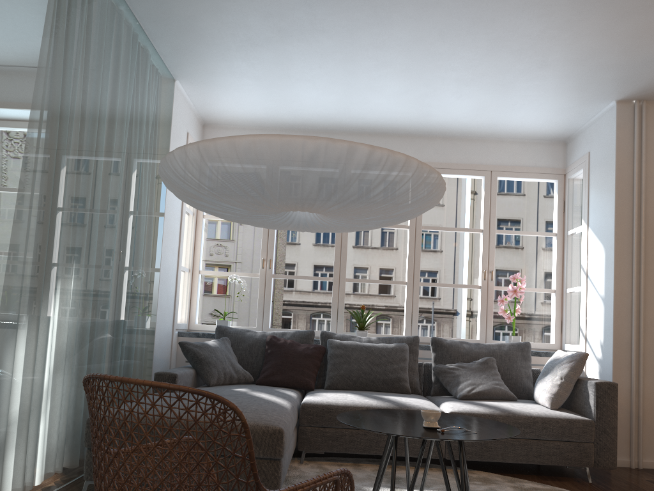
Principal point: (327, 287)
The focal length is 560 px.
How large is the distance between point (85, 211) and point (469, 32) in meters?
2.54

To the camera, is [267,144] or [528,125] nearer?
[267,144]

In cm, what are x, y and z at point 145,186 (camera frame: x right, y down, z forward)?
(-126, -70, 391)

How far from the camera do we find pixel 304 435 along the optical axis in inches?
144

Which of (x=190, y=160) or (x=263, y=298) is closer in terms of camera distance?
(x=190, y=160)

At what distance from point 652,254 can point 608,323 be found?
0.62 m

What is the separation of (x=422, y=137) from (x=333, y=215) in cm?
293

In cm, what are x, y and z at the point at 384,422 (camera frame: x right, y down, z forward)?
(26, 62, 260)

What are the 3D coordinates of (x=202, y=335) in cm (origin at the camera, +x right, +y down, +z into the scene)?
(-108, 41, 493)

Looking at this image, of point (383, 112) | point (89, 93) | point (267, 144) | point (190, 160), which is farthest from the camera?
point (383, 112)

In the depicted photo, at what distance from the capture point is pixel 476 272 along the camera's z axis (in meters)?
54.3

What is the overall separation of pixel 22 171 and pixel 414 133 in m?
3.76

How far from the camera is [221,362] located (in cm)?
420

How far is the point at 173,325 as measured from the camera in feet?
15.6

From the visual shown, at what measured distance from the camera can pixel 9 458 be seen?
7.95 ft

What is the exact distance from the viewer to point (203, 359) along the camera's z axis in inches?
163

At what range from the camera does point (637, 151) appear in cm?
433

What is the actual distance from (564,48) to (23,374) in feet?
12.0

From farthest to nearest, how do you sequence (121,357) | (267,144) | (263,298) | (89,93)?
(263,298) → (121,357) → (89,93) → (267,144)

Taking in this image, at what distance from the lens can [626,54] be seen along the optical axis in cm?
369

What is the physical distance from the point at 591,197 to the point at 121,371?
12.9 feet

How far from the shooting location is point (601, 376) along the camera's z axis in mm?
4399

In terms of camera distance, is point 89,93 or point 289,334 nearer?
point 89,93
